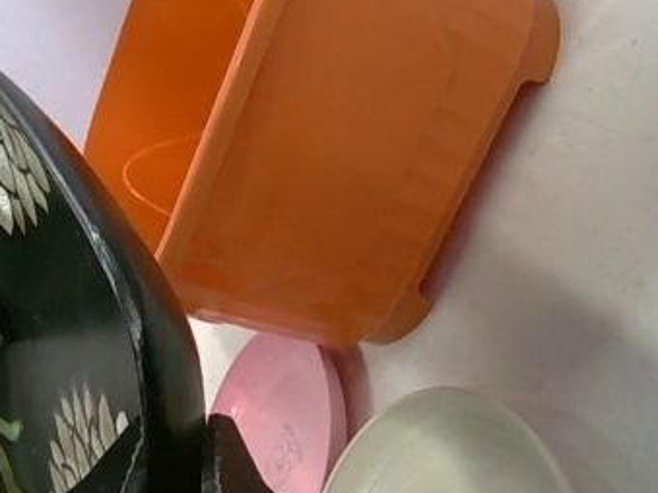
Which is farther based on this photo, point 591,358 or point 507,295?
point 507,295

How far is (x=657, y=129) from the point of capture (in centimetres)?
36.0

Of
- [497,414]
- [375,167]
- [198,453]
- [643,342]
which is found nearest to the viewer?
[198,453]

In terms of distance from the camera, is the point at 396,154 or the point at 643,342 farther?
the point at 396,154

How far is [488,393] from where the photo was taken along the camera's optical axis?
39.0 centimetres

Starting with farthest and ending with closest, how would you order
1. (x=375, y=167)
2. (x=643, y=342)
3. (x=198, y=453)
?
(x=375, y=167) > (x=643, y=342) > (x=198, y=453)

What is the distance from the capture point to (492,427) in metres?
0.362

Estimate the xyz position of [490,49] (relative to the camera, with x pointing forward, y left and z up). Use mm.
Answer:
(405, -77, 95)

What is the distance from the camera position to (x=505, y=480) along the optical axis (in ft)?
1.162

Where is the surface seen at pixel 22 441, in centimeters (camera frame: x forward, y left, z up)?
(26.0, 11.2, -7.1)

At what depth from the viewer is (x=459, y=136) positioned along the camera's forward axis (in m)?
0.414

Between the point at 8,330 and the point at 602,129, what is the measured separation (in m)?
0.286

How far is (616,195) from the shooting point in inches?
14.43

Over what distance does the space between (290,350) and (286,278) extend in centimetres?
17.0

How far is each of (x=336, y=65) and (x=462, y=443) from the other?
0.632 ft

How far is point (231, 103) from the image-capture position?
350 millimetres

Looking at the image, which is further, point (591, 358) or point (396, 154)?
point (396, 154)

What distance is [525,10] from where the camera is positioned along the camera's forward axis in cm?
41.2

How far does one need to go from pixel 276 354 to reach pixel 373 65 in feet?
0.872

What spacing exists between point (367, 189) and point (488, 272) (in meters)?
0.081

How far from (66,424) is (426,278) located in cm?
27.6

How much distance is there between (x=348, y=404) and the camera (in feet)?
1.620

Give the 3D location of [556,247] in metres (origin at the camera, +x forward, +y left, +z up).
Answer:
(0.386, -0.107, -0.002)
